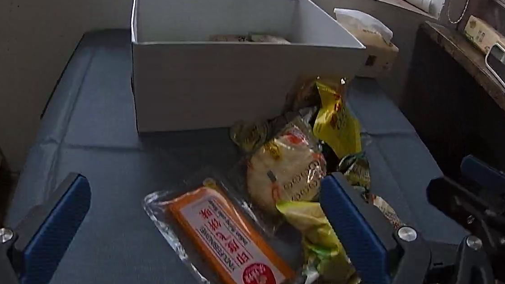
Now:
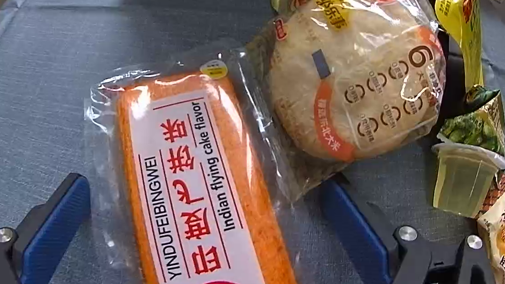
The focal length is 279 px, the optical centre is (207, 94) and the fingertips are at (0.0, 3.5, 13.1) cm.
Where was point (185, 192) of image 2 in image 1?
[222, 236]
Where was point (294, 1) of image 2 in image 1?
[248, 141]
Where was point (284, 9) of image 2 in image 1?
[240, 141]
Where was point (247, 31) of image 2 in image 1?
[220, 159]
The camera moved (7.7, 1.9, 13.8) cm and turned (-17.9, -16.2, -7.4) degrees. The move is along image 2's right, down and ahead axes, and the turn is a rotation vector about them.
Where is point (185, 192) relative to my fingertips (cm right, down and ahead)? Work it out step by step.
Match in image 1: (222, 236)
Lens distortion: significant, but it mostly cancels in the depth
With the camera's turn undone = (222, 236) rotated by (17.9, 16.2, 7.4) degrees = (287, 148)
Shift in x = 287 - 185 = 102 px
Pixels from centre = 287 - 207 = 80 px
Depth = (focal length * move right - pixels from centre * move ahead) / shift = (279 * 7.7 - 80 * 13.8) / 102 = (2148.3 - 1104) / 102 = 1044.3 / 102 = 10.2 cm
Right of the camera ~ -0.8 cm
Down from the camera ~ 3.8 cm
Offset = (right, down, depth) - fingertips = (-0.8, 3.8, 10.2) - (0.0, 3.5, 13.1) = (-0.8, 0.3, -2.9) cm
Is that point where the fingertips would close? maybe
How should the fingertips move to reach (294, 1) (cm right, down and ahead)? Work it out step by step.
Match in image 1: (248, 141)
Lens distortion: too large to triangulate
Depth ~ 14.2 cm
Right of the camera ~ 4.8 cm
Down from the camera ~ -5.1 cm
Offset = (right, down, depth) - fingertips = (4.8, -5.1, 14.2) - (0.0, 3.5, 13.1) = (4.8, -8.6, 1.1) cm
Is that point where the fingertips would close? no
